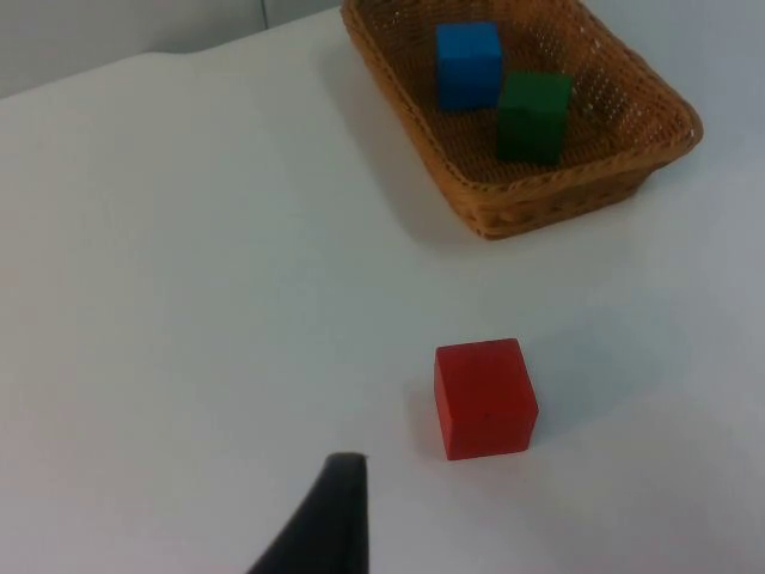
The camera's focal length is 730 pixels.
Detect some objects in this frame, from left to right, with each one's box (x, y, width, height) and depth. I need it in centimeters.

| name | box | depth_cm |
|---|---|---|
| brown wicker basket | [342, 0, 361, 238] | 58.3 |
| red cube | [435, 340, 103, 120] | 40.3 |
| blue cube | [436, 22, 67, 89] | 59.3 |
| green cube | [497, 73, 76, 92] | 54.6 |

